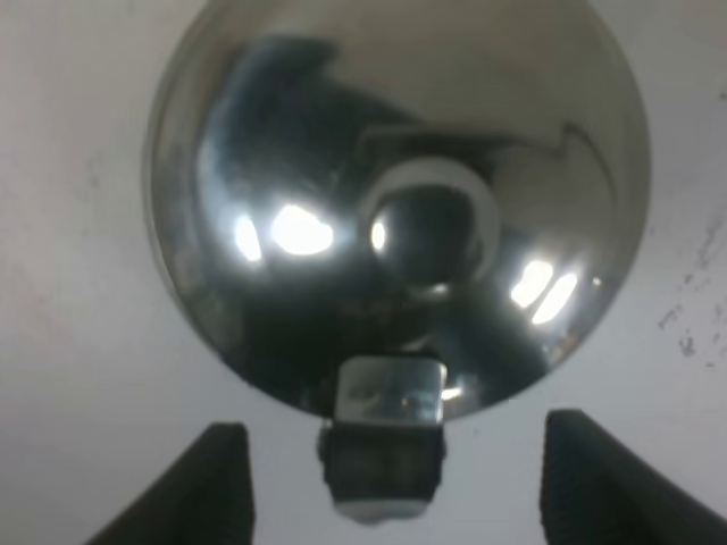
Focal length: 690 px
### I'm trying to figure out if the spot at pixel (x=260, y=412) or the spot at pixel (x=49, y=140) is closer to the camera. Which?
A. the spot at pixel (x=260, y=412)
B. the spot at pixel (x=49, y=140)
B

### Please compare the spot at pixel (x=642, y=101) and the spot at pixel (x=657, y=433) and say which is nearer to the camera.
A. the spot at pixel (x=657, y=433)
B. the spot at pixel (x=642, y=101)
B

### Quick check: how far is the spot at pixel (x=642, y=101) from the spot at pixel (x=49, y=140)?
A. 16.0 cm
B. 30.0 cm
A

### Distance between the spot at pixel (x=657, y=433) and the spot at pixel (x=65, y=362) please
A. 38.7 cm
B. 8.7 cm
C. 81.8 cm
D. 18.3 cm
D

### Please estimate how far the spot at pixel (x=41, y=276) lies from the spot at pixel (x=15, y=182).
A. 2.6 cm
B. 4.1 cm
A

